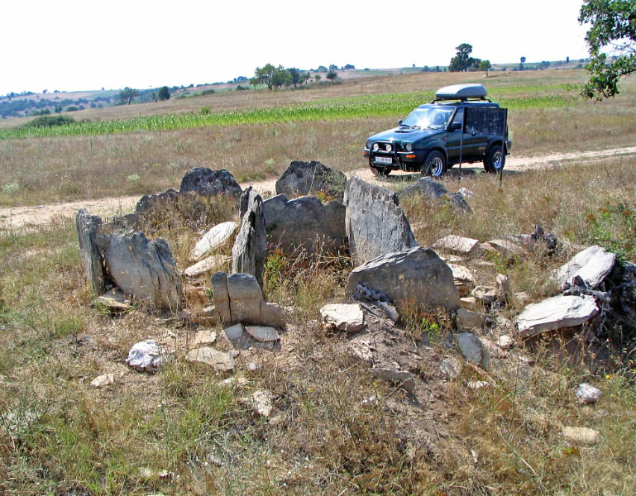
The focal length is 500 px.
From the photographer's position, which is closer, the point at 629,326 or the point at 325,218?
the point at 629,326

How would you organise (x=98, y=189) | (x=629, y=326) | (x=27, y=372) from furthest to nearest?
(x=98, y=189)
(x=629, y=326)
(x=27, y=372)

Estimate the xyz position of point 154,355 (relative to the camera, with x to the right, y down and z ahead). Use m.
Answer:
(-1.33, 0.87, 4.05)

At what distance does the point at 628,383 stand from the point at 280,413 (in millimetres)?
2884

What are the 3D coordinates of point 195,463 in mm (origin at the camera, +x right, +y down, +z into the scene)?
(-757, 1332, 3092)

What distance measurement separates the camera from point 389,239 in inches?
226

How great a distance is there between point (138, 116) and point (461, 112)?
3874 cm

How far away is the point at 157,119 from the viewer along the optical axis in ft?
114

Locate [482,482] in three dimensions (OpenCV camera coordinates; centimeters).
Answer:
(104, 149, 317)

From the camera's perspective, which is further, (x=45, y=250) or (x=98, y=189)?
(x=98, y=189)

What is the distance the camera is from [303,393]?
3688mm

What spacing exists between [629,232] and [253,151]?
12078mm

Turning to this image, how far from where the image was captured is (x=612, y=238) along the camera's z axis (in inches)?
257

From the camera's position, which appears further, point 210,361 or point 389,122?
point 389,122

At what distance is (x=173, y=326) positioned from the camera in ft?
15.0

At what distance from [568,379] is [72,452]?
3802 millimetres

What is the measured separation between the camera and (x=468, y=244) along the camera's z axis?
644 cm

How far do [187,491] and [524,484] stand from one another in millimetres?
2036

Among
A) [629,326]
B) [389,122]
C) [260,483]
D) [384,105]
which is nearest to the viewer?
[260,483]

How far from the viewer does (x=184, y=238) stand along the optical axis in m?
6.68

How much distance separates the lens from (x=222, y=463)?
3105 mm

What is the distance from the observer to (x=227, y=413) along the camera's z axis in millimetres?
3453

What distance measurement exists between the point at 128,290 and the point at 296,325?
5.99 ft
